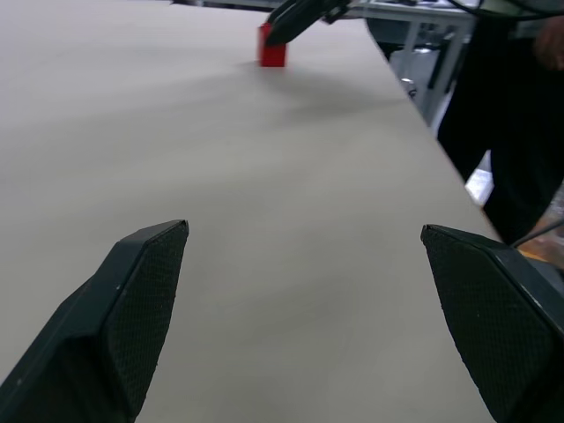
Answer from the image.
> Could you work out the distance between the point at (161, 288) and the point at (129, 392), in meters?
0.022 meters
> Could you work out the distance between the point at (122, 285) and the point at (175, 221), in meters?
0.037 meters
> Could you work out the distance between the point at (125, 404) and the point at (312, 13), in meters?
0.369 meters
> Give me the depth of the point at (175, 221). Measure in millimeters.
99 millimeters
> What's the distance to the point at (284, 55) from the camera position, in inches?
15.3 inches
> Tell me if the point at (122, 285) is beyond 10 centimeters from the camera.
no
